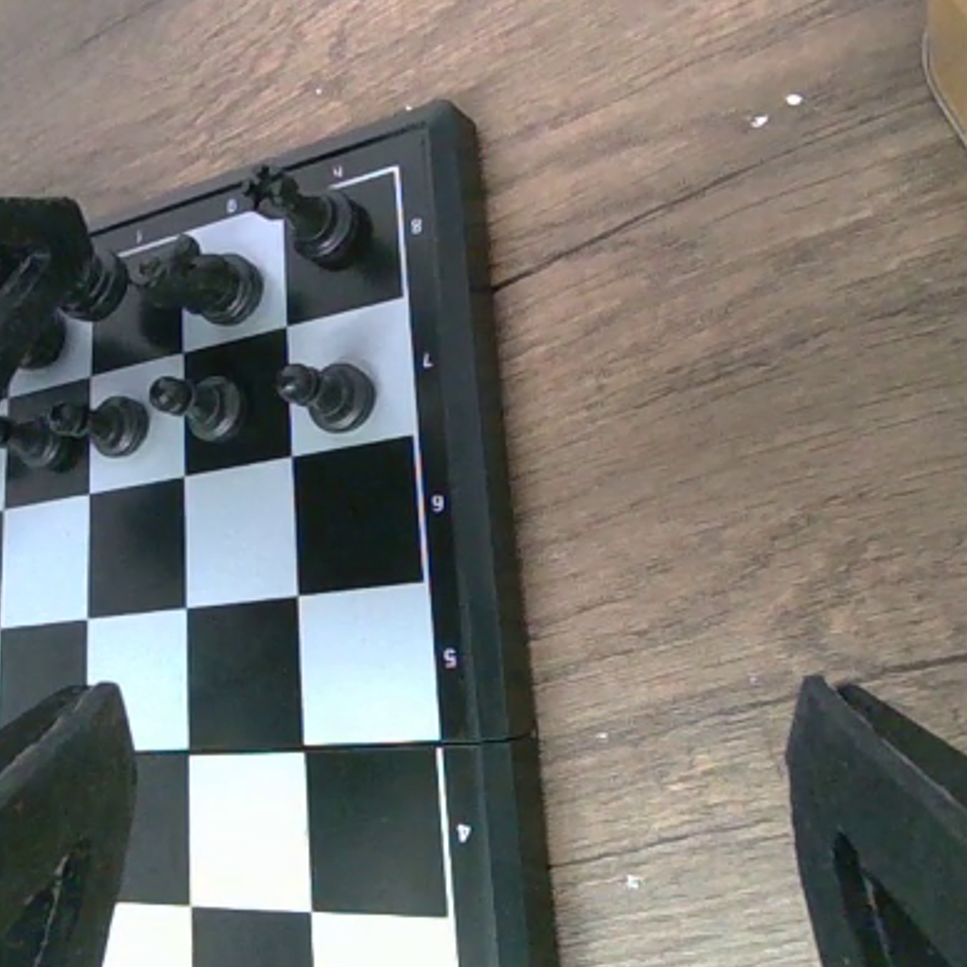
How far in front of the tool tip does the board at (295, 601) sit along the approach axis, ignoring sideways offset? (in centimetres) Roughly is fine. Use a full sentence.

Moving straight along its axis, the tool tip reaches the level of the board at (295, 601) after 10cm.

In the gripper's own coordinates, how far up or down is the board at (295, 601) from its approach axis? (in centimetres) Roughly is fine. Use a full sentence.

The up/down offset of the board at (295, 601) from the tool axis, in gripper coordinates, is 6cm down.

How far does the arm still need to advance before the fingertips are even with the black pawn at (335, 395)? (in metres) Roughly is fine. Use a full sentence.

The remaining forward travel before the fingers are even with the black pawn at (335, 395) is 0.12m.

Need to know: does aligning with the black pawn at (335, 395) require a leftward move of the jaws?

Yes.

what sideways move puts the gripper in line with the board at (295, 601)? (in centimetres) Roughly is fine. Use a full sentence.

The off-center distance of the board at (295, 601) from the gripper centerline is 4cm to the left.

